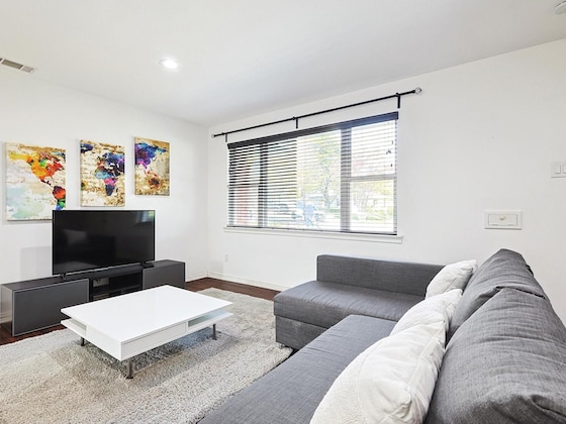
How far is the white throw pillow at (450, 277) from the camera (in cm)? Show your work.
Endpoints: (425, 298), (475, 260)
Actual size ≈ 39.0 cm
Apparent size = √((475 - 425)² + (298 - 260)²) = 63 px
Focal length ≈ 320 px
Distance from the camera = focal length × actual size / apparent size = 320 × 39.0 / 63 = 198.1 cm
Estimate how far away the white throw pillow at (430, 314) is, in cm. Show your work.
Endpoints: (390, 335), (461, 290)
Actual size ≈ 35.8 cm
Apparent size = √((461 - 390)² + (335 - 290)²) = 84 px
Distance from the camera = focal length × actual size / apparent size = 320 × 35.8 / 84 = 136.4 cm
